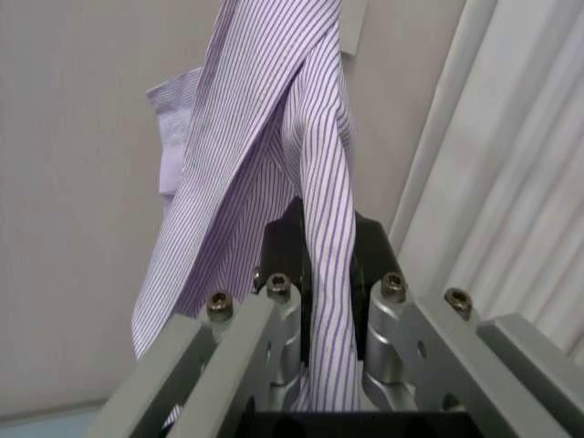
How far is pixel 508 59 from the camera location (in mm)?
474

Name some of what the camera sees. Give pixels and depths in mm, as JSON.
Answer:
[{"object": "shirt", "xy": [265, 118], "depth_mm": 147}]

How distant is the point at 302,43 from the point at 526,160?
0.483m

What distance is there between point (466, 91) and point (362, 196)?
0.771 feet

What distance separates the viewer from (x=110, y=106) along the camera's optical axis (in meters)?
0.387

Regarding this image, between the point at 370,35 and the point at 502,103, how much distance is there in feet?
0.756

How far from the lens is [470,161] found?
52.0cm

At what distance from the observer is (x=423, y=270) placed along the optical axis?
0.597 meters

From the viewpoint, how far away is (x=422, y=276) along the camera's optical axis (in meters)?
0.601

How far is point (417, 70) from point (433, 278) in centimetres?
30.2

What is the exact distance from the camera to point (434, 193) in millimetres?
575

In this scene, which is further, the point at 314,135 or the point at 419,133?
the point at 419,133

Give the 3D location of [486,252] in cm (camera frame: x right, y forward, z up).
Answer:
(33.5, 49.9, -4.0)

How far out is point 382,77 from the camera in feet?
1.778

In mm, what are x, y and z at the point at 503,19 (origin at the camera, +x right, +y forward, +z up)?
(351, 481, 246)

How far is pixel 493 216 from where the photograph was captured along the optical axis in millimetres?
491

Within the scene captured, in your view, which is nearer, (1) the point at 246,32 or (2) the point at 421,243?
(1) the point at 246,32

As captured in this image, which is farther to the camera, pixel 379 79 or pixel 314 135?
pixel 379 79
